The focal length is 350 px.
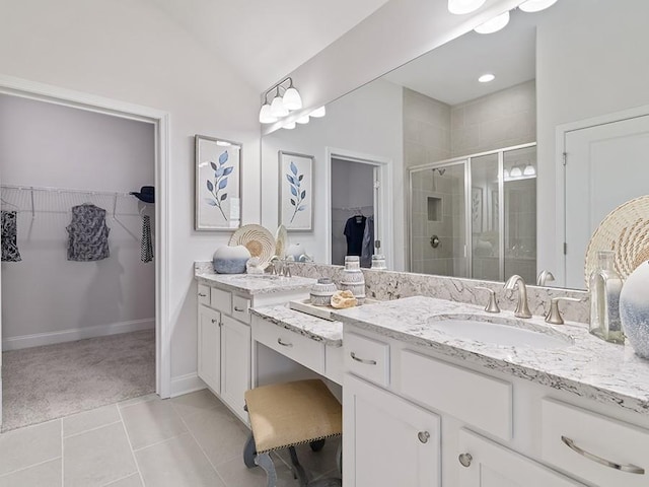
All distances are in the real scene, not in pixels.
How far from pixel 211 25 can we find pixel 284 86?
0.64m

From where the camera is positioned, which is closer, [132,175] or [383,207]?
[383,207]

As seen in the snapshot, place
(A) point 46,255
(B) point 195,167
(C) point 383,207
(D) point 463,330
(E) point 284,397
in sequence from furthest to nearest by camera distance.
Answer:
(A) point 46,255 → (B) point 195,167 → (C) point 383,207 → (E) point 284,397 → (D) point 463,330

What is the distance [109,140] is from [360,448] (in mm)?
4332

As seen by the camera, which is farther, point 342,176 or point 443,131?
point 342,176

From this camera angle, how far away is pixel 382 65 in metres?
1.93

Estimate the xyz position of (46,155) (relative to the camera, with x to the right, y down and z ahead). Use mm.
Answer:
(-2932, -924, 3699)

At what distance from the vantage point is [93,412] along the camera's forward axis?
234cm

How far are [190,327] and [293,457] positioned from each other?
1.40 metres

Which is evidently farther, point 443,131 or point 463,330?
point 443,131

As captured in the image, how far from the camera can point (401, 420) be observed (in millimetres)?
1071

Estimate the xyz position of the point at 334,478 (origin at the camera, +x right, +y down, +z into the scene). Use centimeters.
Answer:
(4, 108, 161)

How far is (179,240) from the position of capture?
2619 millimetres

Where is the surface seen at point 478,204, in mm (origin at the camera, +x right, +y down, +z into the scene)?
(674, -171, 1540)

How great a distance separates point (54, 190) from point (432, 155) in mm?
3981

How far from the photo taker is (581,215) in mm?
1225

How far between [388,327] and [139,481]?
1.51 m

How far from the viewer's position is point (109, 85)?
2357 mm

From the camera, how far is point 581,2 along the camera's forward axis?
4.00 feet

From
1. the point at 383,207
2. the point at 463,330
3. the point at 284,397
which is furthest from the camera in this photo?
the point at 383,207

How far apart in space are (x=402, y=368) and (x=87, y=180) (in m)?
4.24

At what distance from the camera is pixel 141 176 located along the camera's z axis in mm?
4324

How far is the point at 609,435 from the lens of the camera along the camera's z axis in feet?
2.19
